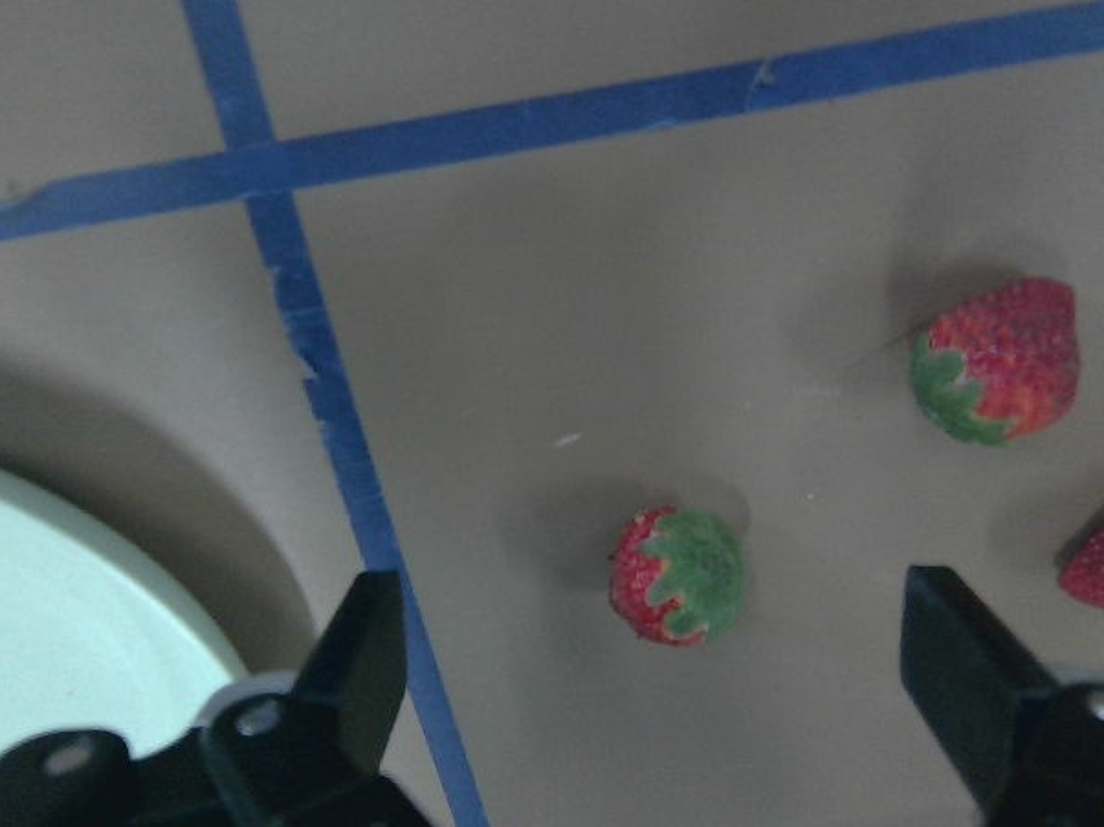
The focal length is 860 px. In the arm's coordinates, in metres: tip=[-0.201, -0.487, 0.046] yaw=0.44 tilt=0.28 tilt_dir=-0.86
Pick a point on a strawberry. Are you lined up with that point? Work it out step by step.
Strawberry: pixel (993, 363)
Where the gripper would land: (626, 456)
Gap right in the picture ≈ 0.071 m
Gap up in the picture ≈ 0.032 m
Picture right, in the arm's axes = (cos(yaw), sin(yaw)) = (cos(0.44), sin(0.44)) = (0.905, 0.426)
Picture up, in the arm's axes = (-sin(yaw), cos(yaw)) = (-0.426, 0.905)
Move = gap right × picture right + gap up × picture up = 0.071 × (0.905, 0.426) + 0.032 × (-0.426, 0.905) = (0.051, 0.059) m
New position = tip + move = (-0.201, -0.487) + (0.051, 0.059) = (-0.150, -0.428) m
Distance to move = √(0.051² + 0.059²) = 0.078 m
Lined up (within 0.02 m)? 0.078 ≥ 0.02, so no
